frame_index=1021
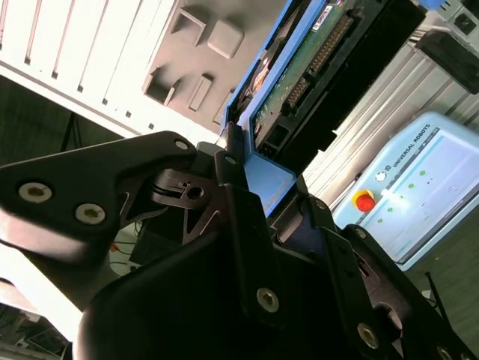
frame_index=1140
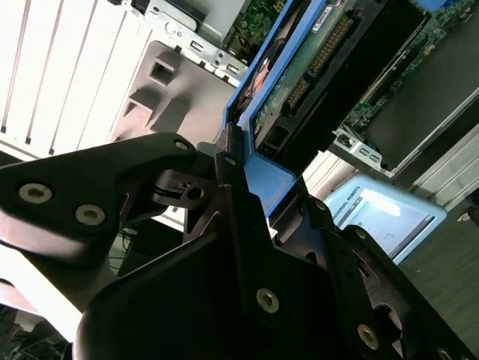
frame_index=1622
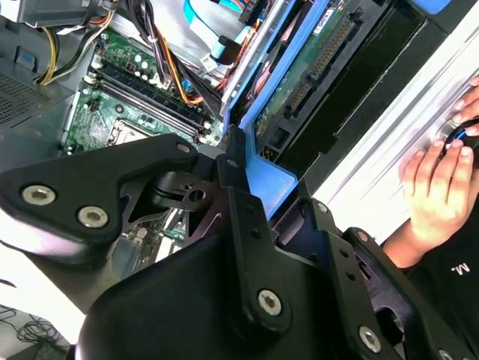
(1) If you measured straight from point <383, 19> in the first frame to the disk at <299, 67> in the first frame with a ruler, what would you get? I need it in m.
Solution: 0.035
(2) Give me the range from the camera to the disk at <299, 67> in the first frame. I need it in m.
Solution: 0.129
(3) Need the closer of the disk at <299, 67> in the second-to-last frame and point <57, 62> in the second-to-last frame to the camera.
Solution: disk at <299, 67> in the second-to-last frame
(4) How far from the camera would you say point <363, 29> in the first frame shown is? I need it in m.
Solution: 0.109
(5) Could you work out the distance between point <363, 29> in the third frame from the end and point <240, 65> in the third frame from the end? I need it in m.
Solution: 0.338
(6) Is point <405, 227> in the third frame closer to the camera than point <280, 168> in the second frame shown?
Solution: No.
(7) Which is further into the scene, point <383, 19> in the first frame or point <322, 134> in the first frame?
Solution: point <322, 134> in the first frame
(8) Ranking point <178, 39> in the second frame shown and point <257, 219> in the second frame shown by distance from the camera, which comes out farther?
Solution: point <178, 39> in the second frame shown
